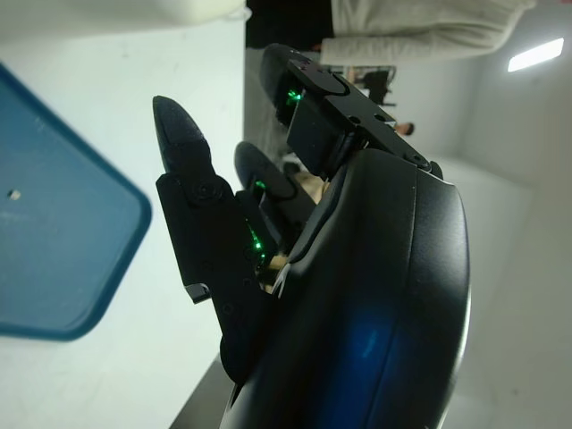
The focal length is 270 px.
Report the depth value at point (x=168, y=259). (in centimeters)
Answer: 44.5 cm.
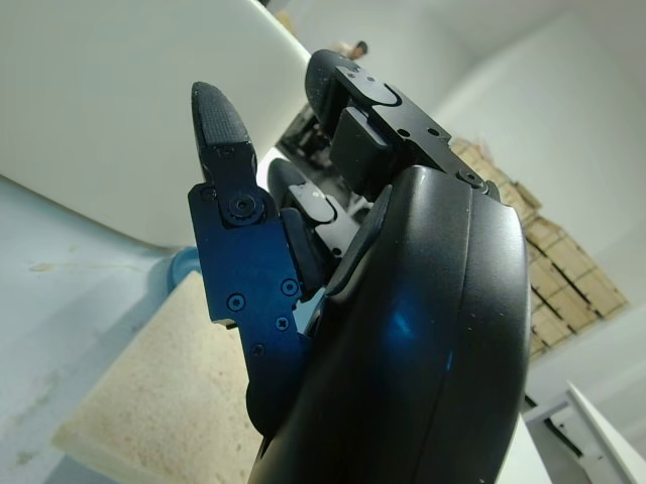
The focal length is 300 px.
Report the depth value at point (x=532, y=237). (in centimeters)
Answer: 264.0 cm.
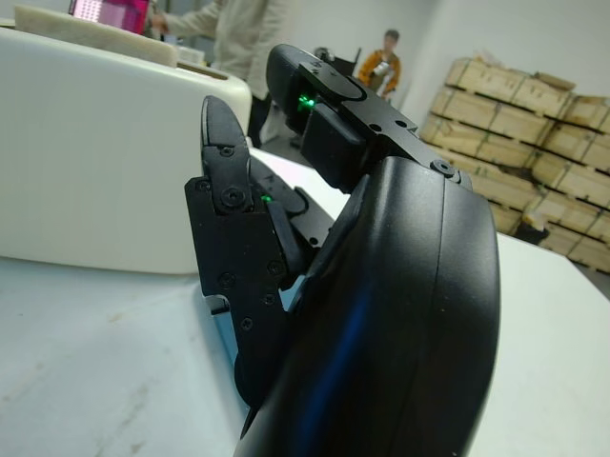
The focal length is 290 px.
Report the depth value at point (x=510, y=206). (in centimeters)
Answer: 261.6 cm.
